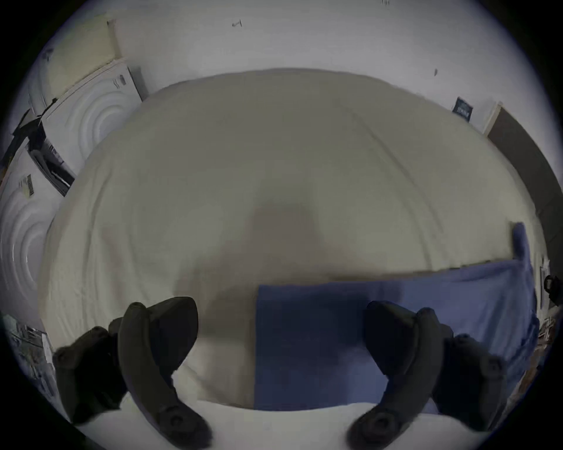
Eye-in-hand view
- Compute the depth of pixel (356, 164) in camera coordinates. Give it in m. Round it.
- It's 0.15 m away.
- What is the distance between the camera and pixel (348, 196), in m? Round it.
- 0.13 m from the camera.
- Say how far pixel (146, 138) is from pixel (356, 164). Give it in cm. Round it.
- Roughly 36 cm in a straight line.
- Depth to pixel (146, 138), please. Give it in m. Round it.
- I'd say 0.22 m.
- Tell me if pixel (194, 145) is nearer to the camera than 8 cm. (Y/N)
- N.
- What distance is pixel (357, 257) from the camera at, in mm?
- Estimated at 106 mm.
